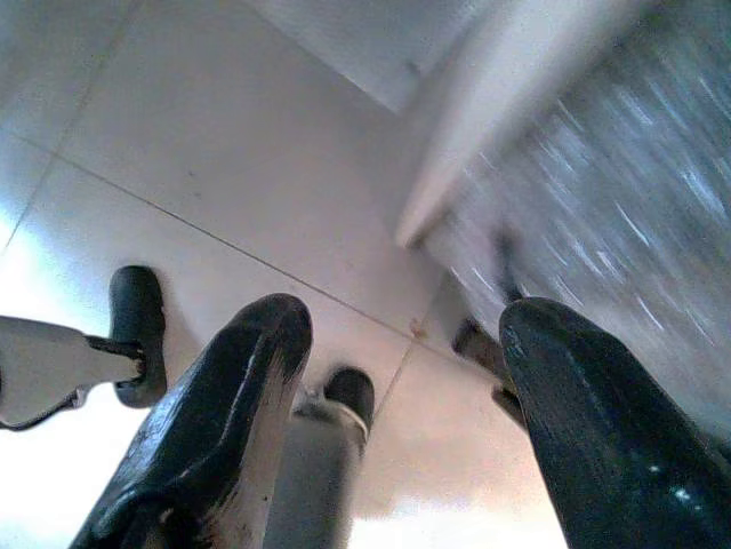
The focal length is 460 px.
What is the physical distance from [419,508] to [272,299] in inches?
24.93

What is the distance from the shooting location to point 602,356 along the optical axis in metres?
0.072

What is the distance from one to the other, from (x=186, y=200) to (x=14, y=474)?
463mm

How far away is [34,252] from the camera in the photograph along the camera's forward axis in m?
0.661

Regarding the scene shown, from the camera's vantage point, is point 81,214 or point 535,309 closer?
point 535,309

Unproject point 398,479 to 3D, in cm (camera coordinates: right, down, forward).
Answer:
(4.3, 28.7, 63.9)

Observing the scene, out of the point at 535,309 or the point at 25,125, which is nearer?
the point at 535,309

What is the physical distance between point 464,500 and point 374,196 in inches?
17.09

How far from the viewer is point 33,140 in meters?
0.659

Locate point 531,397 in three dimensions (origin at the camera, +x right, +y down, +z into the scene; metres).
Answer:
(0.032, 0.024, 0.089)

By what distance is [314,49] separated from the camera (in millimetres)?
638

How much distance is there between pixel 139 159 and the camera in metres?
0.649

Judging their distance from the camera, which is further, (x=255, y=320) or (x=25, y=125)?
(x=25, y=125)

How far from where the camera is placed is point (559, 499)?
0.249ft

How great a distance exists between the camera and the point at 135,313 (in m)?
0.608

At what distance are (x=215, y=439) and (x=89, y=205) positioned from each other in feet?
2.340

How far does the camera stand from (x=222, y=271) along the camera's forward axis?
0.648m

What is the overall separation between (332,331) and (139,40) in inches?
19.39

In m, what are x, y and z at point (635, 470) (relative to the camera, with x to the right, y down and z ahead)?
(0.034, 0.025, 0.059)

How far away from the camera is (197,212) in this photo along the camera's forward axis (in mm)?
647

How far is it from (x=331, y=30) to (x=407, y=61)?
11.4 cm
